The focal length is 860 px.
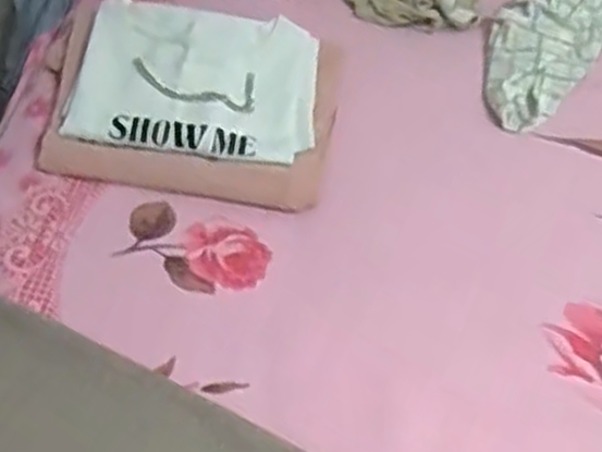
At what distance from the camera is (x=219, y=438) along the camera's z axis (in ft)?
1.98

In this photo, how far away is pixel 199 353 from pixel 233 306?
2.10 inches

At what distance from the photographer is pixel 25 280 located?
68.9 centimetres

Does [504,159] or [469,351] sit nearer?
[469,351]

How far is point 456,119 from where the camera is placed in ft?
2.84

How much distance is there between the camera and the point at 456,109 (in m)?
0.88

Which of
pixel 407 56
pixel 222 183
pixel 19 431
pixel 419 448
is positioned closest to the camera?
pixel 19 431

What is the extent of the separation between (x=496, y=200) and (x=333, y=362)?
24.0 cm

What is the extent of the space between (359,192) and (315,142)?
6.5 cm

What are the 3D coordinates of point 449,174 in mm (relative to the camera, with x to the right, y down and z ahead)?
(138, -48, 822)

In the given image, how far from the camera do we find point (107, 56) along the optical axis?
2.645 feet

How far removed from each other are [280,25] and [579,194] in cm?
32.7

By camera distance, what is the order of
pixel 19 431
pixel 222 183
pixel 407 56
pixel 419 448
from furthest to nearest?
pixel 407 56, pixel 222 183, pixel 419 448, pixel 19 431

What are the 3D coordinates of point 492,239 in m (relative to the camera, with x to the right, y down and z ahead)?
(0.169, 0.011, 0.784)

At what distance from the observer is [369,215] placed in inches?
30.63

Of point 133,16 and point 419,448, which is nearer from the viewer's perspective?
point 419,448

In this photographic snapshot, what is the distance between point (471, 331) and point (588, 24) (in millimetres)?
428

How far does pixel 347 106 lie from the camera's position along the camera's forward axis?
2.773 feet

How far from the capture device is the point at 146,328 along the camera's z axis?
67.0cm

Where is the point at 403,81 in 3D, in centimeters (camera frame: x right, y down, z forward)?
(10.4, -14.9, 88.9)

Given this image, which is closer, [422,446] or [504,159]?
[422,446]

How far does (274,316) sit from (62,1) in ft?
1.60

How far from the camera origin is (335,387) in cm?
66.7
